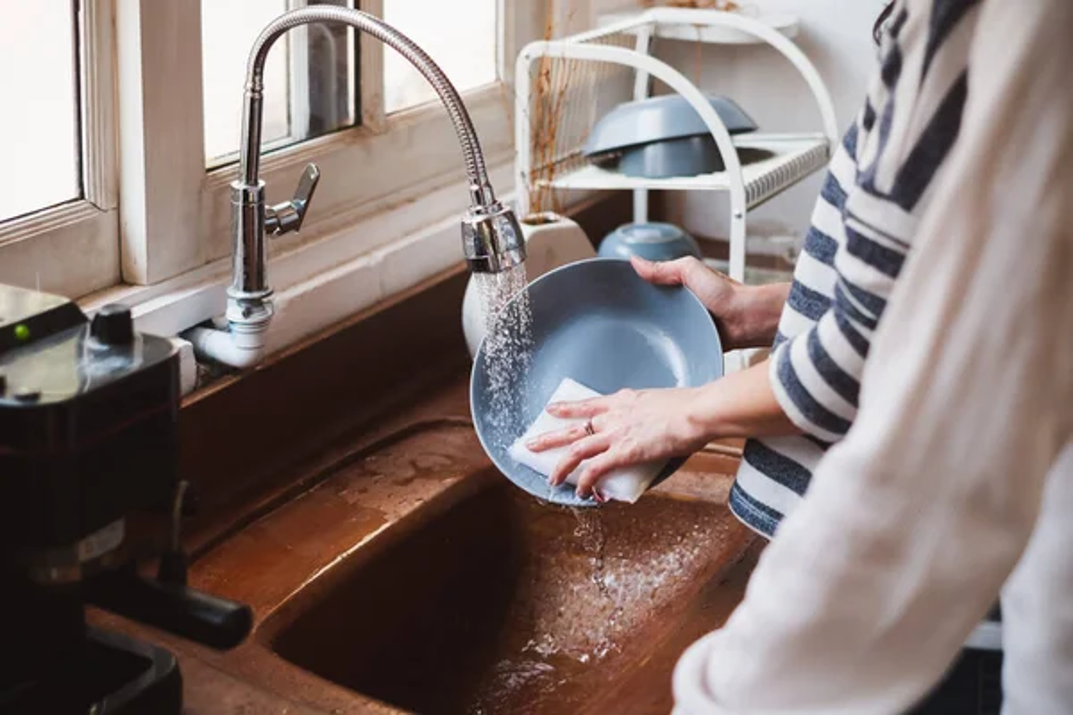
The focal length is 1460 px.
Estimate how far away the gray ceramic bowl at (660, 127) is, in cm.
195.5
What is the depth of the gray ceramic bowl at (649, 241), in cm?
197.0
